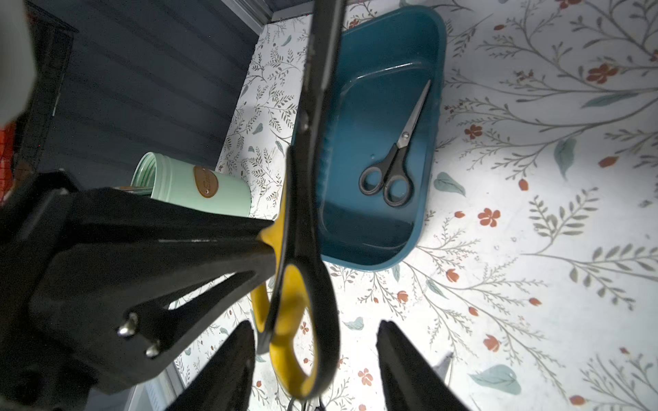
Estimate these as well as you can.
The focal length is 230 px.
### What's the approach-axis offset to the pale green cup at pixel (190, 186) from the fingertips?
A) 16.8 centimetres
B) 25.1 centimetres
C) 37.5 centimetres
B

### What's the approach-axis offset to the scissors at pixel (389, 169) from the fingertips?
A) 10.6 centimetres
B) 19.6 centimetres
B

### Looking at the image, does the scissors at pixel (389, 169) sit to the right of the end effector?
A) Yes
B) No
A

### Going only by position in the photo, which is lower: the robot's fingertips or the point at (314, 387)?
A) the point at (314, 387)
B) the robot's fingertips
A

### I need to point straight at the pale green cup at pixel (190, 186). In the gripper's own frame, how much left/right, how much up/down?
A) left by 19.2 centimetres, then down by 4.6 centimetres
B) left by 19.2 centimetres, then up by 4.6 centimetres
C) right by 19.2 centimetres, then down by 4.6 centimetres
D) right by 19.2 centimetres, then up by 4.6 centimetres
A

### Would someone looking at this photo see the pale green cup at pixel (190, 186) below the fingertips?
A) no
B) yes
A

